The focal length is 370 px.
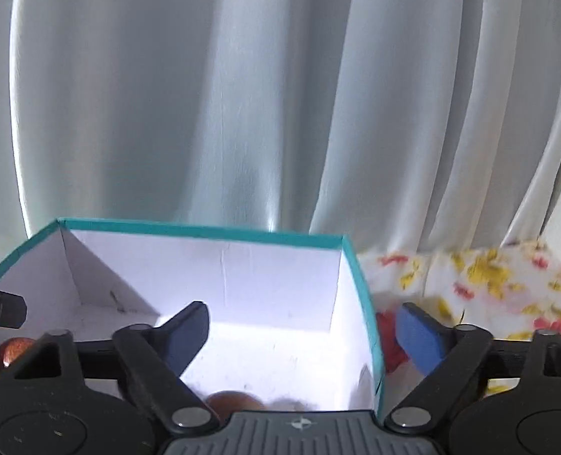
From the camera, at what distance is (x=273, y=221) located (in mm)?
431

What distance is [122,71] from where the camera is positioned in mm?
325

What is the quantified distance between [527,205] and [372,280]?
28.5 cm

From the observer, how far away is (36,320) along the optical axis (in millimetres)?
296

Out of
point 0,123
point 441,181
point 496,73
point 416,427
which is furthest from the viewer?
point 441,181

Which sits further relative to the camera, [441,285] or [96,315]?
[441,285]

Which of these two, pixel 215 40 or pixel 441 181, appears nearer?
pixel 215 40

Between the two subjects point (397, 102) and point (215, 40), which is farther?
point (397, 102)

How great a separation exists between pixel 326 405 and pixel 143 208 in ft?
0.941

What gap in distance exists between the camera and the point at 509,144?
0.423 metres

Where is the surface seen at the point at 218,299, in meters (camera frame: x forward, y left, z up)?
(0.353, 0.060, -0.070)

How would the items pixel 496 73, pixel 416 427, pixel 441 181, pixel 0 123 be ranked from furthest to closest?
pixel 441 181 → pixel 496 73 → pixel 0 123 → pixel 416 427

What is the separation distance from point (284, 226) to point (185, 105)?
0.589 feet

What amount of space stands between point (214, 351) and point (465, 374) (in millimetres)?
296

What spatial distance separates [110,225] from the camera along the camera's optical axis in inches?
12.92

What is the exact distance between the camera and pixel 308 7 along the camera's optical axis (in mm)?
322

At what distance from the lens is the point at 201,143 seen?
0.384m

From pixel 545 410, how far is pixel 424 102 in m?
0.381

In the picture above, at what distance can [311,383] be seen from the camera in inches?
11.77

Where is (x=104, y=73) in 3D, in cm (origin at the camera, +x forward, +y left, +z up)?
(32.0, 17.8, 15.2)

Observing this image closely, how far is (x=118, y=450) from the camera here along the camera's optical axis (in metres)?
0.046

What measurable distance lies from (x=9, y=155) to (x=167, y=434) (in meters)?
0.419

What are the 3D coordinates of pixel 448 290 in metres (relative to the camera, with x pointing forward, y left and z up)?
(0.410, -0.201, -0.077)
